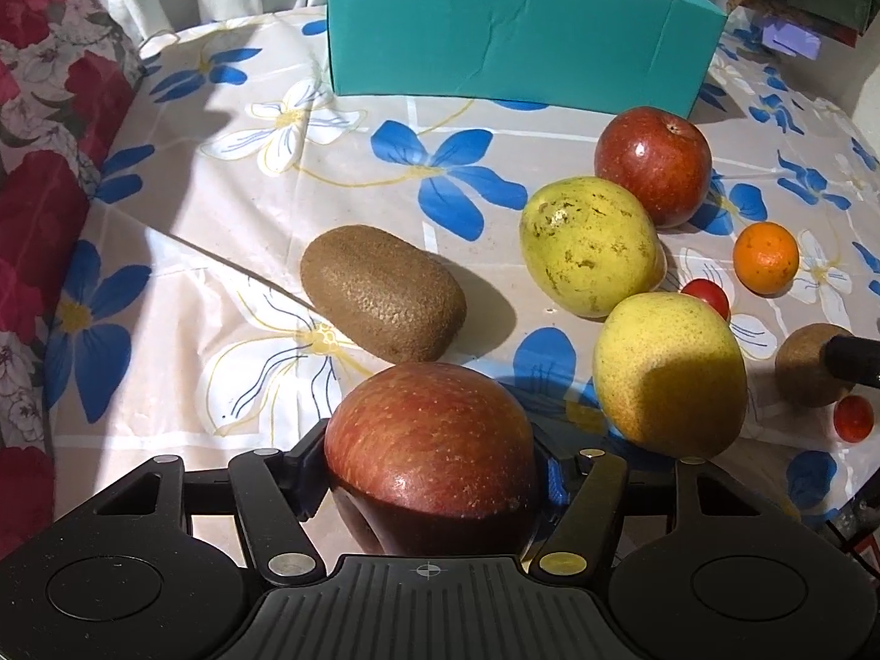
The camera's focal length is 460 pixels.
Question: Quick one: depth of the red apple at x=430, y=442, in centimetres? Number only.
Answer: 9.8

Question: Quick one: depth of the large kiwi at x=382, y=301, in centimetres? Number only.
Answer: 16.0

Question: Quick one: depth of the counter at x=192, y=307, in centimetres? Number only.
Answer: 19.2

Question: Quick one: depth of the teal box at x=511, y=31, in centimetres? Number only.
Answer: 25.5

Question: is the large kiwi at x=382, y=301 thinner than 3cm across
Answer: No.

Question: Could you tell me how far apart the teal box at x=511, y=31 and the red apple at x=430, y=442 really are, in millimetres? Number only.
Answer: 273

